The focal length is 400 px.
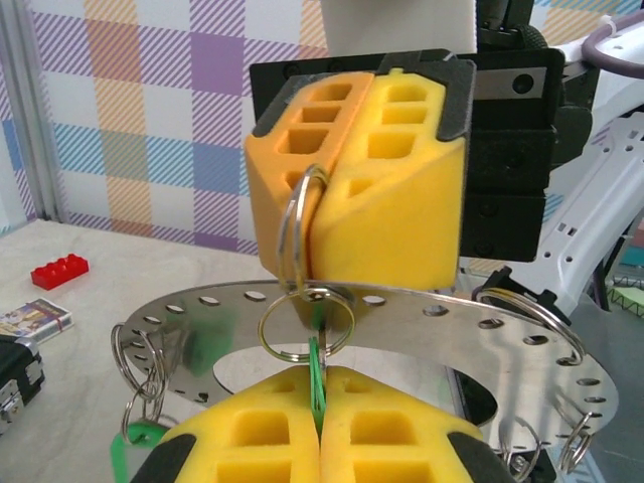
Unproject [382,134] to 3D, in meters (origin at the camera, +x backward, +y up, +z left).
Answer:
(-0.086, 0.024, -0.014)

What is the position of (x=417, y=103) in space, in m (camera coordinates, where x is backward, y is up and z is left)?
(-0.093, 0.033, -0.024)

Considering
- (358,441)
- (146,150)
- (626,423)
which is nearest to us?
(358,441)

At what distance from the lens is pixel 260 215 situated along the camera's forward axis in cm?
8.6

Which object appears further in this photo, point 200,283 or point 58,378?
point 200,283

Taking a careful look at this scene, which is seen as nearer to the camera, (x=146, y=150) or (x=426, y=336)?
(x=426, y=336)

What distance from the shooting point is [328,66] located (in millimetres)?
131

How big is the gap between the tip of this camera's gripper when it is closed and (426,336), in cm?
2.9

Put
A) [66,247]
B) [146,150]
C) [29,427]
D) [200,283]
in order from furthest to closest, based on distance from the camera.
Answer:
[146,150], [66,247], [200,283], [29,427]

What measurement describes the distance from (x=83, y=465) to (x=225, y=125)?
0.53 m

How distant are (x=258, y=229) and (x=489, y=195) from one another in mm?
83

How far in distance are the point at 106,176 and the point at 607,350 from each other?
0.89m

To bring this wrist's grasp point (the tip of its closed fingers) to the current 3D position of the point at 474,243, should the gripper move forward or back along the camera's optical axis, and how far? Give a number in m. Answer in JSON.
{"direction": "forward", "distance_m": 0.045}

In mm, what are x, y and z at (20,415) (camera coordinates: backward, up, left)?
(-365, -161, 276)

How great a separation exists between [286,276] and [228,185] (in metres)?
0.68

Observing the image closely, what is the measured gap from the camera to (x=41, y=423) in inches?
14.22

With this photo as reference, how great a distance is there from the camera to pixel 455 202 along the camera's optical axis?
0.265 ft

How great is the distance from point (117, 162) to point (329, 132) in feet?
2.50

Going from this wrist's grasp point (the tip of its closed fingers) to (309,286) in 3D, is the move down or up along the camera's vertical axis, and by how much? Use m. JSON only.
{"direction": "up", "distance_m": 0.027}

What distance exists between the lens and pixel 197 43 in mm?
633

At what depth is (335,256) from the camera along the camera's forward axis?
70 millimetres

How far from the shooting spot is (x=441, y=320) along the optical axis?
8.9 cm

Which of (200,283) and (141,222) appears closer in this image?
(200,283)

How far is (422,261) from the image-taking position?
3.18 inches

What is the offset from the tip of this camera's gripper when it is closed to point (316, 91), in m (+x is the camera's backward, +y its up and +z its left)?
(-0.013, 0.076, 0.001)

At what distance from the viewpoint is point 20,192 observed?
725mm

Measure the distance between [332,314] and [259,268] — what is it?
1.899ft
